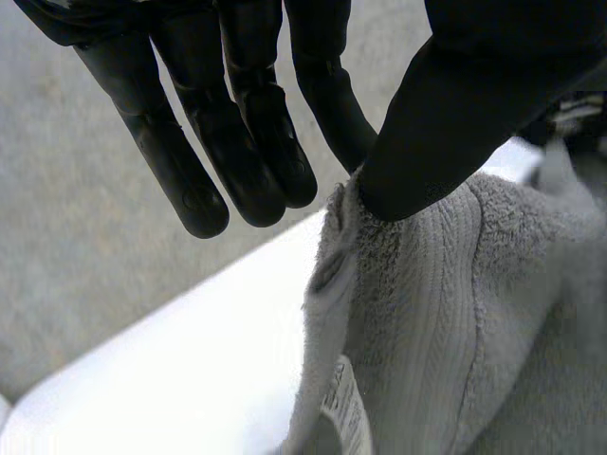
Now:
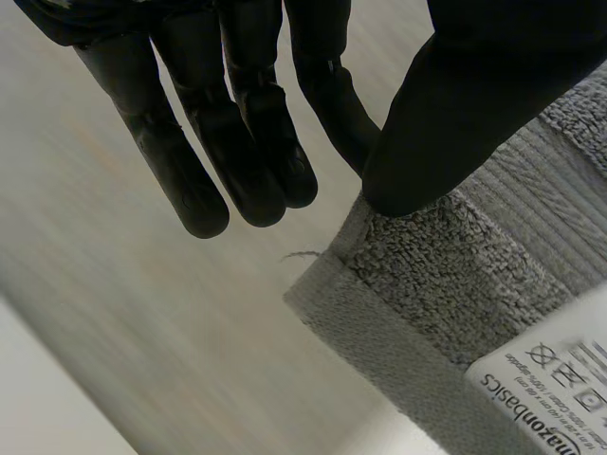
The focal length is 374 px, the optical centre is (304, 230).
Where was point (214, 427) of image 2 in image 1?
[7, 297]
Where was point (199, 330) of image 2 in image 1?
[3, 207]
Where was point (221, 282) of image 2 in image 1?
[35, 166]
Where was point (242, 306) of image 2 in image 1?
[54, 194]
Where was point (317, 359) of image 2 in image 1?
[124, 255]
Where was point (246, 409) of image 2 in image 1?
[44, 286]
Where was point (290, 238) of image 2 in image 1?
[117, 142]
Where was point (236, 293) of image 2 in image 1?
[50, 180]
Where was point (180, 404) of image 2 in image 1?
out of view
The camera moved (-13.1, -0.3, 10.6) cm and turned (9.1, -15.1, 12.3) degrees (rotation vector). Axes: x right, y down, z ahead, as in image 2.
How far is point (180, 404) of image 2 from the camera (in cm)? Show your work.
Same point in image 1: out of view, so can't triangulate
Estimated depth: about 53.6 cm
